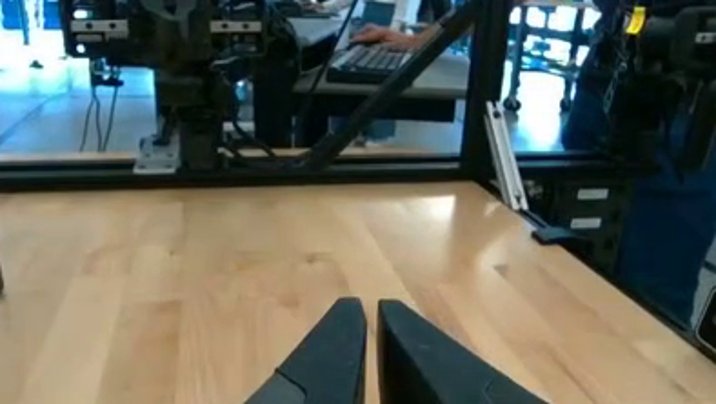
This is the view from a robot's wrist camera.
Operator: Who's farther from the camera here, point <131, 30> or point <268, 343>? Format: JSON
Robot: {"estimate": "point <131, 30>"}
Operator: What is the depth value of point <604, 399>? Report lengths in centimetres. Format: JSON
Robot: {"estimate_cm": 38}
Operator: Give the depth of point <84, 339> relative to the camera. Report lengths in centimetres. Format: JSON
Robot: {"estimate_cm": 40}
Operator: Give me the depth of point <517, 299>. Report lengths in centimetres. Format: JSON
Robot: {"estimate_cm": 50}
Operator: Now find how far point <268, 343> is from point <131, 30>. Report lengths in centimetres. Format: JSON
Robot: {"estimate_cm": 31}
